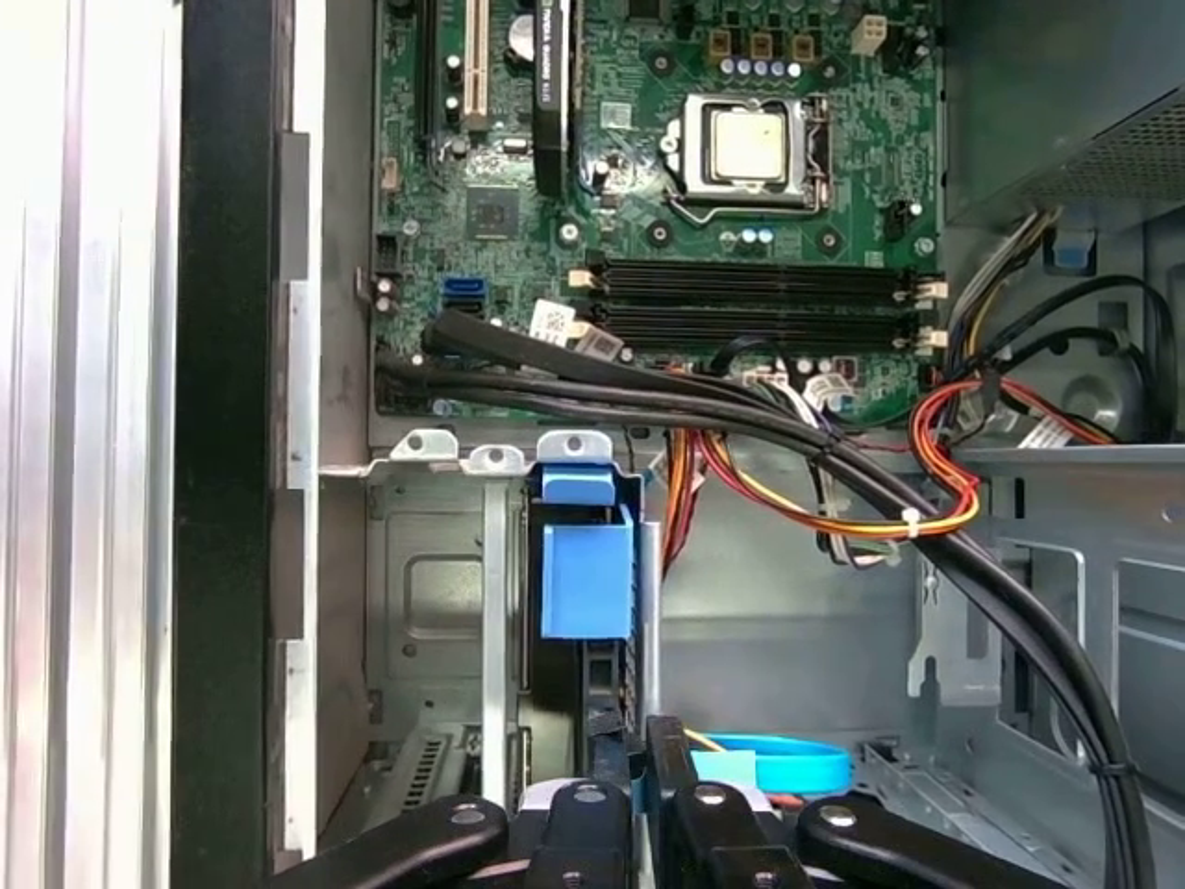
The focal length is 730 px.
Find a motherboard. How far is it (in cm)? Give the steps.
Position in the image: (656, 184)
Edges: (374, 211), (939, 211)
Apparent size = 939 − 374 = 565 px
Physical size ≈ 24.8 cm
Distance = focal length × physical size ÷ apparent size = 730 × 24.8 ÷ 565 = 32.0 cm
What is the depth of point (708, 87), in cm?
31.7
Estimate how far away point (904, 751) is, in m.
0.33
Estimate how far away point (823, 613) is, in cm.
33.6
